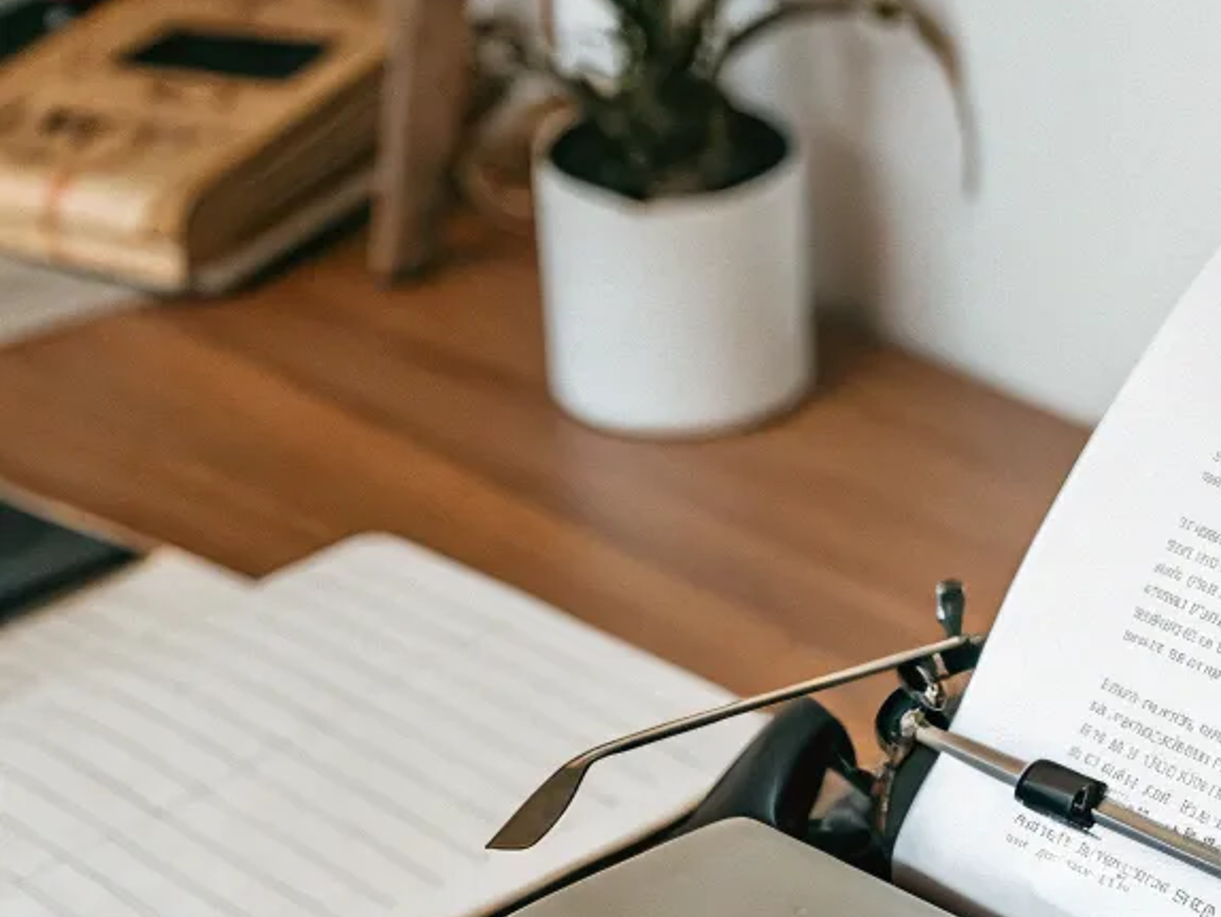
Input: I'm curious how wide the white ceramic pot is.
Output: 0.09 m
